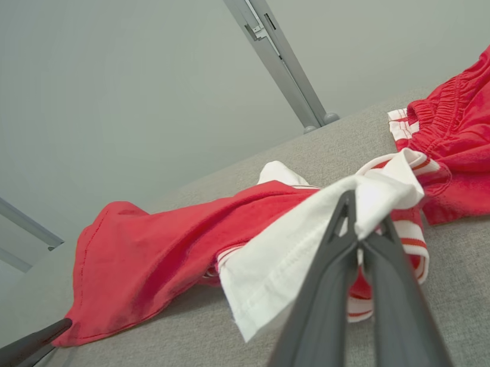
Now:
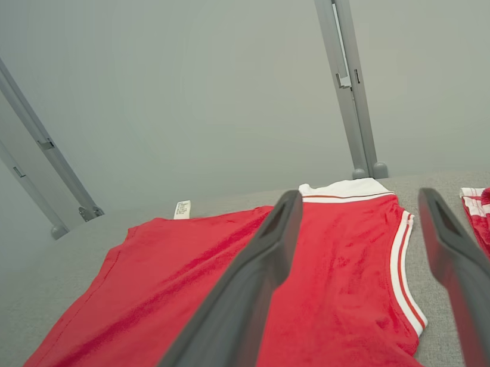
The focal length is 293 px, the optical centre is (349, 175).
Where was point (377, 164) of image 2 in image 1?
[327, 115]
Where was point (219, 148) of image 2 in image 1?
[156, 146]
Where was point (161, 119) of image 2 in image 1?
[83, 133]
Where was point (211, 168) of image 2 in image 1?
[158, 170]
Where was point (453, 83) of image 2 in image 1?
[380, 0]
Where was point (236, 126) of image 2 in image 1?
[163, 117]
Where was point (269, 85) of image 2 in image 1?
[178, 61]
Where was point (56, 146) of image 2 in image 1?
out of view
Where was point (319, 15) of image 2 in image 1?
out of view
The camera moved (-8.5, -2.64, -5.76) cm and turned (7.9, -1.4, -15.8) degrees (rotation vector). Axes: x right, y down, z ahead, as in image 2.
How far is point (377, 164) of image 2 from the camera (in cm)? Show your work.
Match in image 1: (327, 115)
Lens distortion: small
Without the rotation = (327, 115) rotated by (-7.9, 1.4, 15.8) degrees = (346, 153)
Parallax in x = 346 - 377 = -31 px
Pixels from centre = 346 - 349 = -3 px
Depth = (focal length * move right - pixels from centre * move ahead) / parallax = (293 * (-8.5) - (-3) * (-5.76)) / (-31) = (-2490.5 - 17.28) / (-31) = -2507.78 / (-31) = 80.9 cm
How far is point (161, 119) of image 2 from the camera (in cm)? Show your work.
Match in image 1: (83, 133)
Lens distortion: too large to triangulate
Depth by eye: about 80.0 cm
